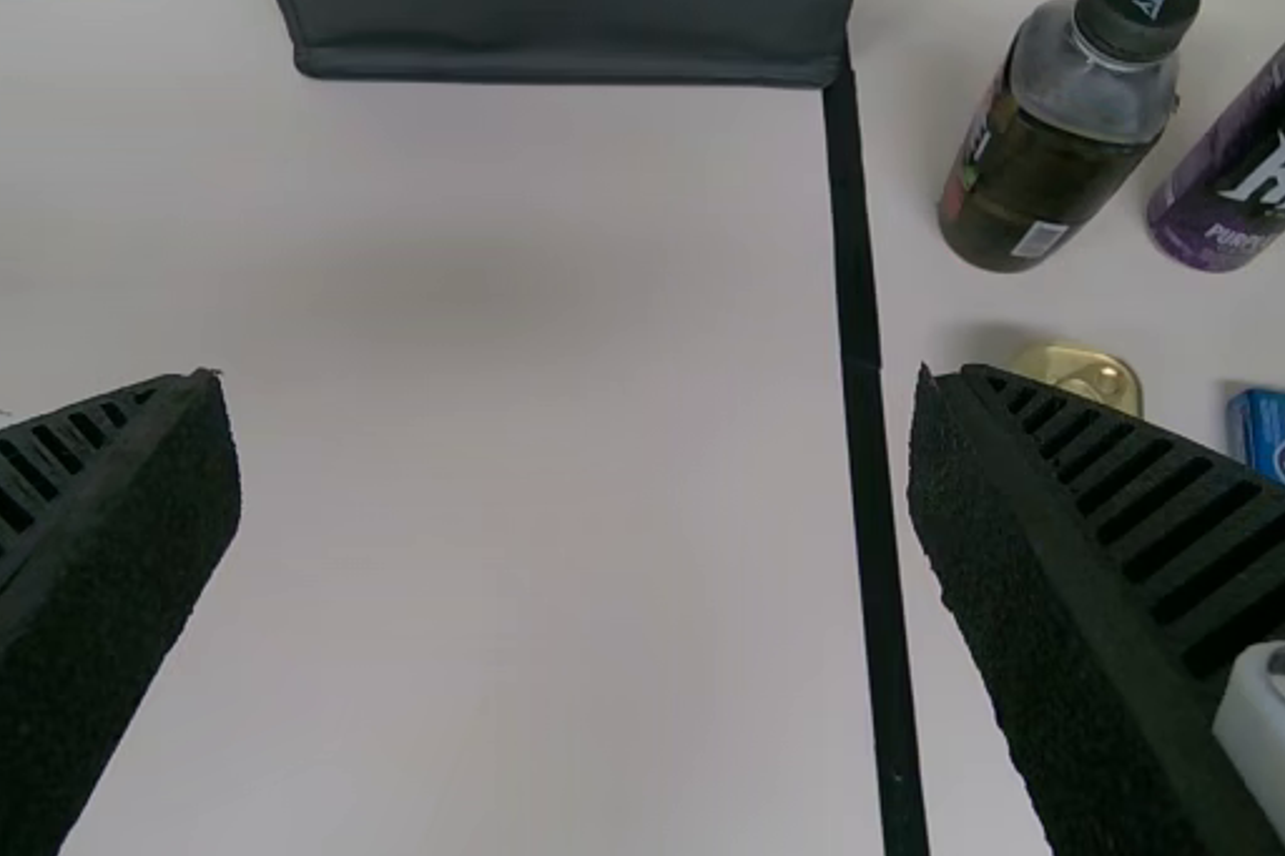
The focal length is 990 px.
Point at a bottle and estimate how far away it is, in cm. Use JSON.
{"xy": [1080, 101], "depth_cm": 38.5}
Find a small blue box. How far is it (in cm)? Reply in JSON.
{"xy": [1281, 433], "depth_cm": 43.3}
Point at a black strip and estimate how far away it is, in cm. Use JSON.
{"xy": [847, 169], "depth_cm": 52.4}
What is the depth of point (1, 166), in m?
0.518
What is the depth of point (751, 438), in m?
0.460
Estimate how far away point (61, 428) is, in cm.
9.4
